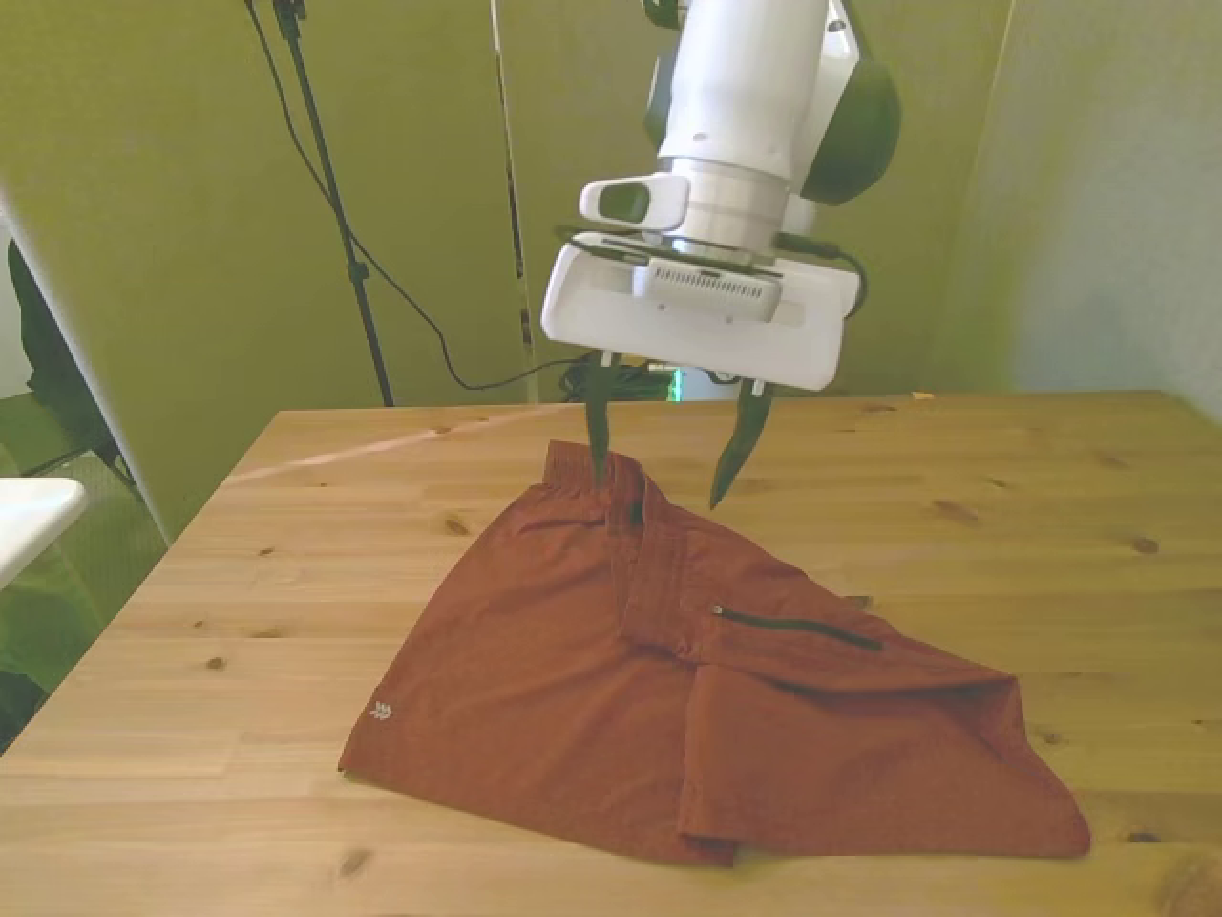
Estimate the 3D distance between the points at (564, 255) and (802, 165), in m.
0.19
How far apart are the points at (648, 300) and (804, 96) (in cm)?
15.2
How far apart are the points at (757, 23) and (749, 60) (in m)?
0.02
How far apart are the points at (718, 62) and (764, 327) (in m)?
0.16
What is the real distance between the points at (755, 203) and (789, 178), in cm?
3.6
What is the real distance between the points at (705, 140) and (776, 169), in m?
0.05
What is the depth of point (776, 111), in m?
0.44
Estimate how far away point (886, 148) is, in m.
0.53
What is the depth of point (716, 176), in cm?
44.5
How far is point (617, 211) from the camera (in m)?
0.46
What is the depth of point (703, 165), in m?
0.45
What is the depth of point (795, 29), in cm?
42.7
